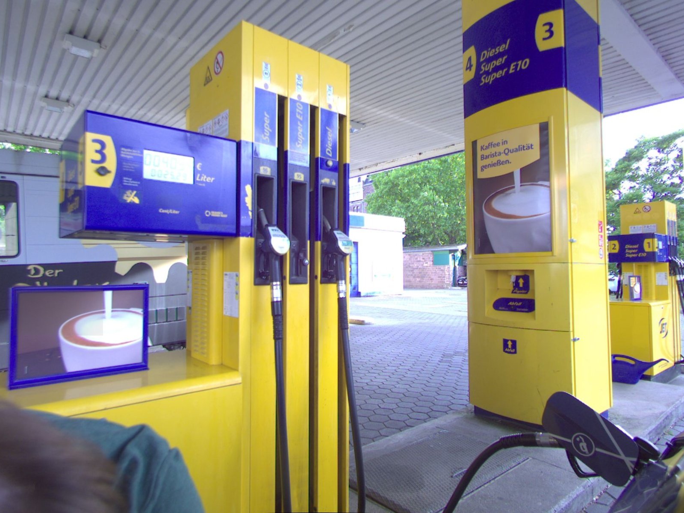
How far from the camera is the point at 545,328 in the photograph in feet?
38.0

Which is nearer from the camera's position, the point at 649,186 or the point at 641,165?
the point at 649,186

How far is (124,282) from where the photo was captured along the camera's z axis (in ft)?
15.9

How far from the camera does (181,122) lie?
50.6 inches

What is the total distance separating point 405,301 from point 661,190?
14.5 metres

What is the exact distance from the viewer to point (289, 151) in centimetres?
176

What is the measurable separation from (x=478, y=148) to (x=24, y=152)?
4.66 metres

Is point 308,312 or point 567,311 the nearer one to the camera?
point 308,312

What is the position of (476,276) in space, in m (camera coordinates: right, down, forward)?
(1.19, 0.17, 3.83)

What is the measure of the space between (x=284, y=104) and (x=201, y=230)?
520 mm

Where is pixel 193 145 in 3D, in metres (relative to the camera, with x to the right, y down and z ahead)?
(-0.53, -0.38, 1.49)

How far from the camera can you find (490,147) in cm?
370

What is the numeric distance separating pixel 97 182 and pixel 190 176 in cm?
29

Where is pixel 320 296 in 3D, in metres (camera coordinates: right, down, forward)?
(-0.55, 0.95, 10.65)

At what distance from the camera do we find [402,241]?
2597 cm

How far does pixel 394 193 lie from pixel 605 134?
1432 inches

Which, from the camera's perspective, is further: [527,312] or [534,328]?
[527,312]

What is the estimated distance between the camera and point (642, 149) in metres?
23.2

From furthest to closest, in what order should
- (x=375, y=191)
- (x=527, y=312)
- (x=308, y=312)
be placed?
(x=375, y=191) > (x=527, y=312) > (x=308, y=312)

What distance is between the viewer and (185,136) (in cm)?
129

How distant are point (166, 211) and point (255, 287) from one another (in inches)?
772

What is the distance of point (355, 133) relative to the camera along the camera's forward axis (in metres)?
1.77

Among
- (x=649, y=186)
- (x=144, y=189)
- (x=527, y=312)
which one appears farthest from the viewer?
(x=649, y=186)
